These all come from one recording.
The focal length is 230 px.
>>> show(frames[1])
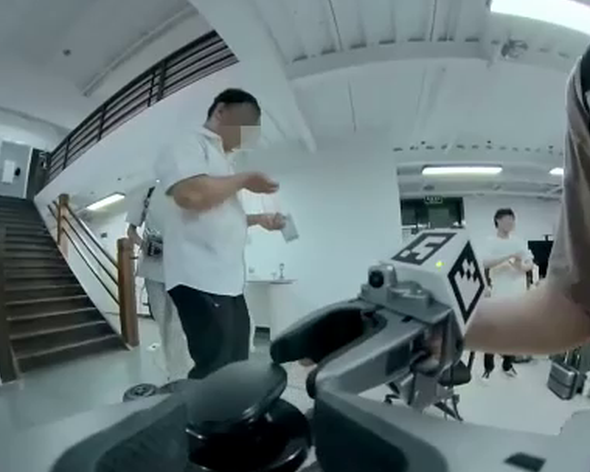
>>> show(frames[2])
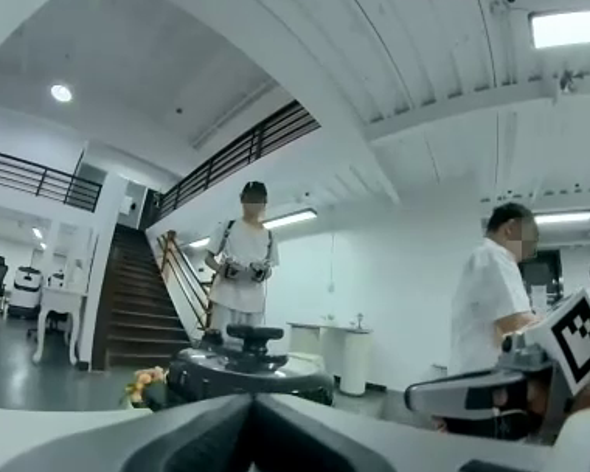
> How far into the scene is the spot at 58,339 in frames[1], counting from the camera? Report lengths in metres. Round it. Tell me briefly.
I'd say 1.5 m.
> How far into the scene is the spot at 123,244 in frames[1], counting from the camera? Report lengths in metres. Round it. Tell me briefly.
Roughly 2.2 m.
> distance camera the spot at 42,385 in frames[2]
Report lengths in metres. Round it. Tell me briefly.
The depth is 0.9 m.
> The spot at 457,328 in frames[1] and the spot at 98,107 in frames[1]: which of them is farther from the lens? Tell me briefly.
The spot at 98,107 in frames[1], I'd say.
